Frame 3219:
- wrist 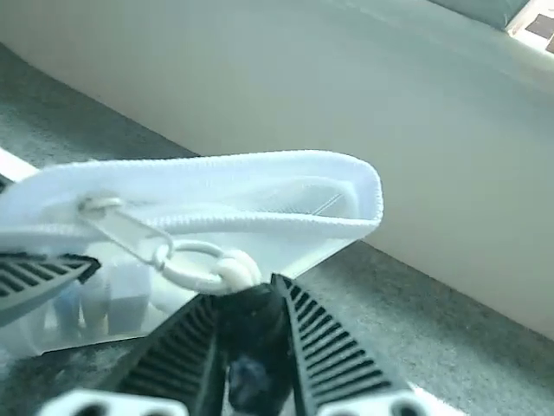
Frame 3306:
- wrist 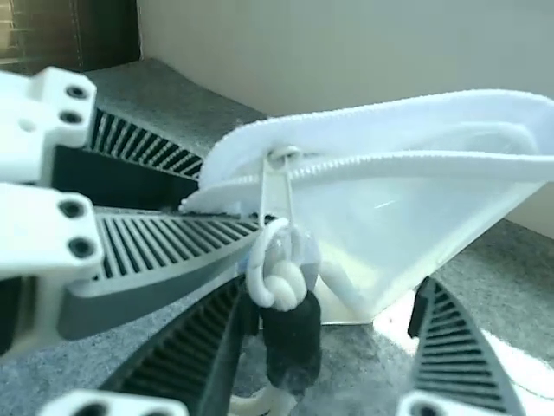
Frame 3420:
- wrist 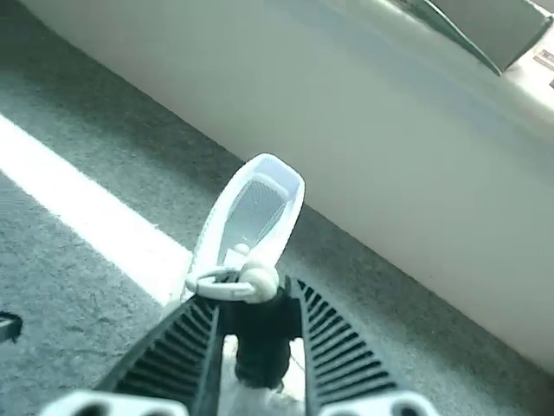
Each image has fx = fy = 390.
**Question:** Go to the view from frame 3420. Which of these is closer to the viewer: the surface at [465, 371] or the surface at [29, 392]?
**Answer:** The surface at [29, 392].

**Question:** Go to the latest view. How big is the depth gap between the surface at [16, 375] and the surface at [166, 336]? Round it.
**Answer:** Roughly 19 centimetres farther from the camera.

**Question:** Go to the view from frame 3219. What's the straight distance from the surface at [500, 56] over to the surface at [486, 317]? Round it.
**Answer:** Somewhere around 28 centimetres.

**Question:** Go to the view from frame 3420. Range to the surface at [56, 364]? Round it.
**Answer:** Estimated at 30 centimetres.

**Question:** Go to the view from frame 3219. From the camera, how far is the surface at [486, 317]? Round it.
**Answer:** 45 centimetres from the camera.

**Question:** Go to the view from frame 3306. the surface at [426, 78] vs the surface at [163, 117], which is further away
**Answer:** The surface at [163, 117].

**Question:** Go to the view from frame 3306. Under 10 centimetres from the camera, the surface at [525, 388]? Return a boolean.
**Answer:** False

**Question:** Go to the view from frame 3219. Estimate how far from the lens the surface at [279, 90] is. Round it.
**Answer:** Roughly 46 centimetres from the viewpoint.

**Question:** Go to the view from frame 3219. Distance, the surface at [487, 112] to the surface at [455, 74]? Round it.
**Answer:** I'd say 5 centimetres.

